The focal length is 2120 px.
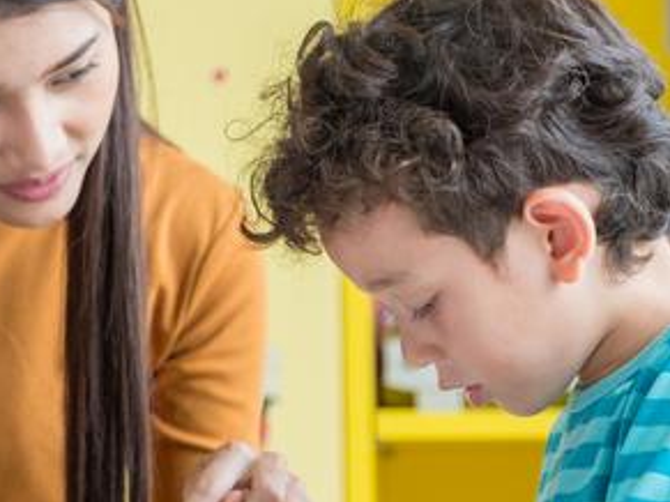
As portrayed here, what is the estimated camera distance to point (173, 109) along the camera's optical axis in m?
2.06

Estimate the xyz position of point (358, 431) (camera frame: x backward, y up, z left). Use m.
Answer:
(-2.04, -0.17, -0.02)

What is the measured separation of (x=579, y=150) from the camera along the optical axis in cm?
111

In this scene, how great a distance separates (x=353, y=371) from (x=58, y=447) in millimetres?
608

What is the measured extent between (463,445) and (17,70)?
1.18m

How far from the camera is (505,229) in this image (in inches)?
43.4

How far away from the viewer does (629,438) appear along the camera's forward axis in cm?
104

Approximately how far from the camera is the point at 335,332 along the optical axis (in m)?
2.04

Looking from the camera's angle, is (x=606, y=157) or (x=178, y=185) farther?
(x=178, y=185)

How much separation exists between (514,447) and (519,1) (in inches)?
49.2

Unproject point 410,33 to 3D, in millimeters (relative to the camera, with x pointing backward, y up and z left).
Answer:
(-1131, 116, -41)

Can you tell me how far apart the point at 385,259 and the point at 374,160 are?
0.17ft

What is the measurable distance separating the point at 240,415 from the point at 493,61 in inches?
19.3

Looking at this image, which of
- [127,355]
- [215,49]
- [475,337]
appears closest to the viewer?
[475,337]

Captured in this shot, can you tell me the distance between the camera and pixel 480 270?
3.64 ft

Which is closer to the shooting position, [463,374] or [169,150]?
[463,374]

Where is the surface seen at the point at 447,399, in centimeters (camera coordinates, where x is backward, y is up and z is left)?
(-211, -15, -11)

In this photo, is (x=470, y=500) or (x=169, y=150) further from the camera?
(x=470, y=500)

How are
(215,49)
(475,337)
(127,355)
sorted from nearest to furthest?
(475,337) < (127,355) < (215,49)

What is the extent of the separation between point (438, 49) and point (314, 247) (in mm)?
161

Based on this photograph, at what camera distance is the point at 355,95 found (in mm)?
1130

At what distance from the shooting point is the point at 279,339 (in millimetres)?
2040

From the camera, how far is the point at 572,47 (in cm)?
112
